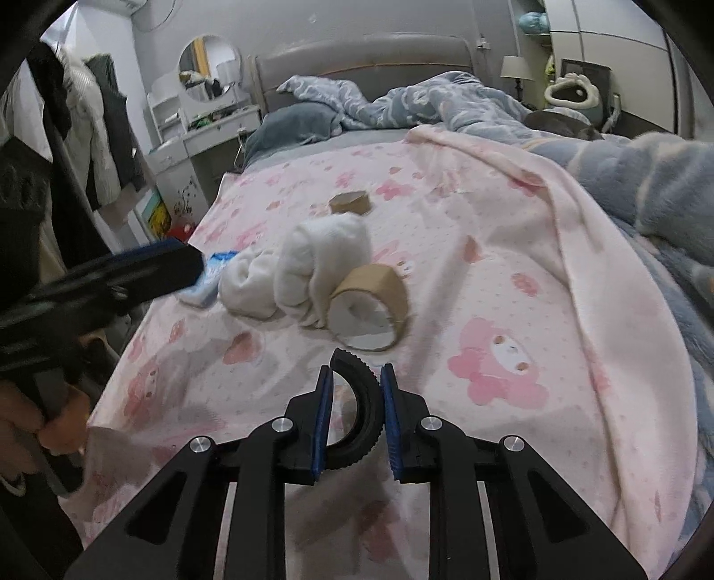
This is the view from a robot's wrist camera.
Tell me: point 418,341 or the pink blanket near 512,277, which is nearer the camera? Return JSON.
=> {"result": "point 418,341"}
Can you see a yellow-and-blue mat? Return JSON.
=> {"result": false}
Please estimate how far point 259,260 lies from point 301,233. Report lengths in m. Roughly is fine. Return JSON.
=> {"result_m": 0.05}
